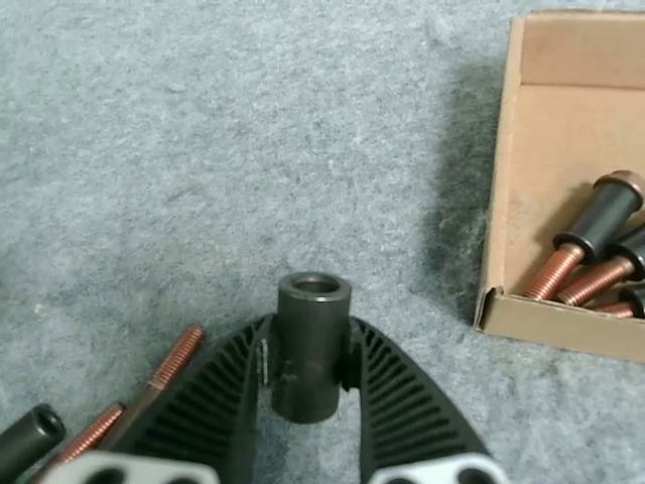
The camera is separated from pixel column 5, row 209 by 24.9 cm.
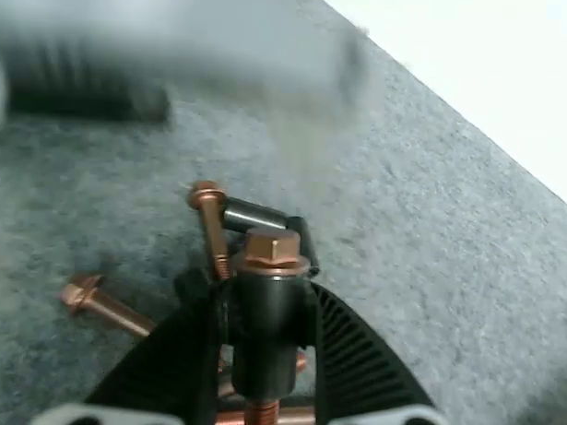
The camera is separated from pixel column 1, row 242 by 17.7 cm.
